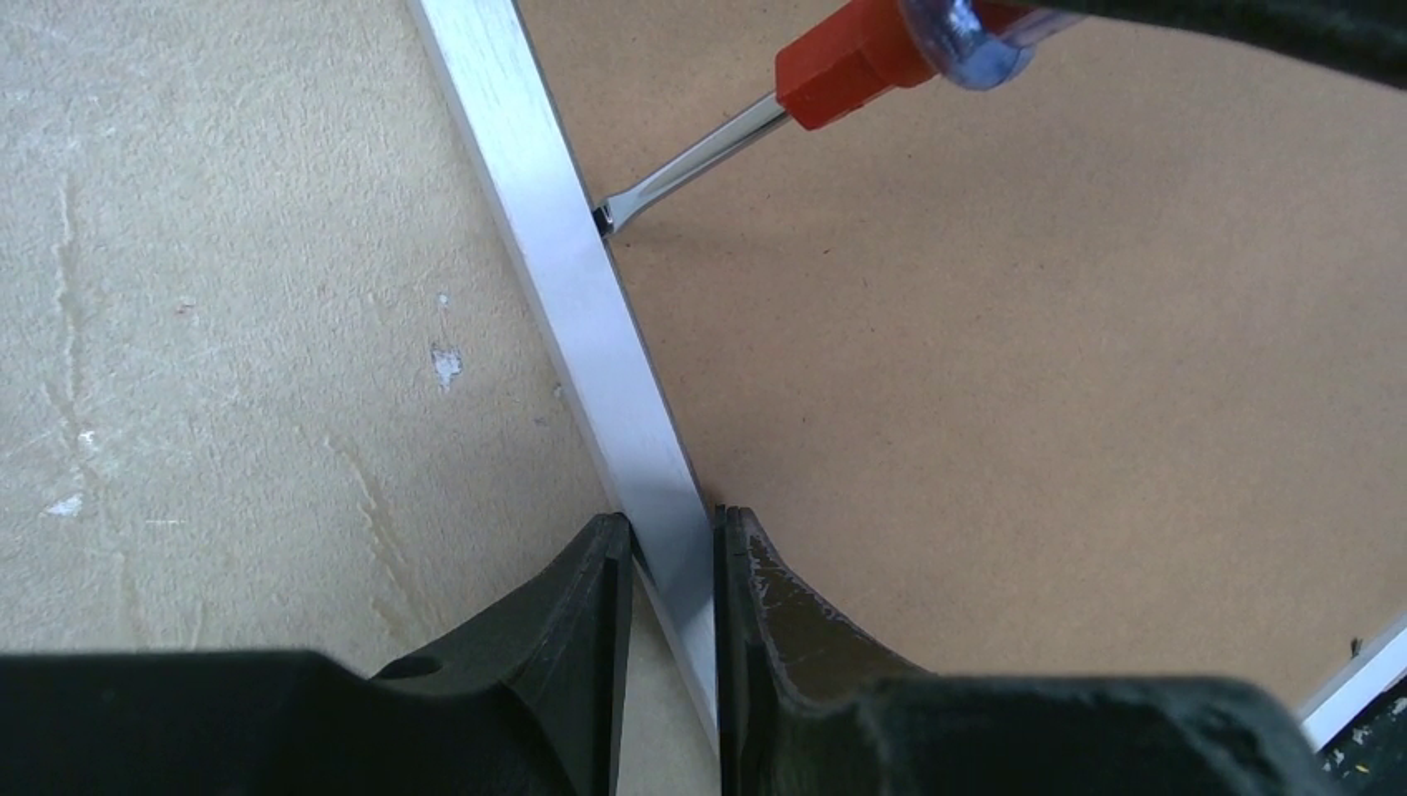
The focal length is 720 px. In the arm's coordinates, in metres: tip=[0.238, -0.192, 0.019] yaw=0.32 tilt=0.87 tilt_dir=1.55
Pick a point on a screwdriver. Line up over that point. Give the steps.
Screwdriver: at (891, 42)
Going straight down, the gripper lands at: (675, 524)
Gap right in the image ≈ -0.004 m
Gap up in the image ≈ 0.065 m
Image right, in the arm's axes = (cos(yaw), sin(yaw)) = (cos(0.32), sin(0.32)) = (0.949, 0.315)
Image up, in the arm's axes = (-sin(yaw), cos(yaw)) = (-0.315, 0.949)
Move = gap right * image right + gap up * image up = -0.004 * (0.949, 0.315) + 0.065 * (-0.315, 0.949) = (-0.024, 0.060) m
Goal = tip + move = (0.238, -0.192) + (-0.024, 0.060) = (0.214, -0.132) m
Length of the move = sqrt((-0.024)^2 + 0.060^2) = 0.065 m
Lined up to begin with (within 0.02 m)? 0.065 >= 0.02, so no
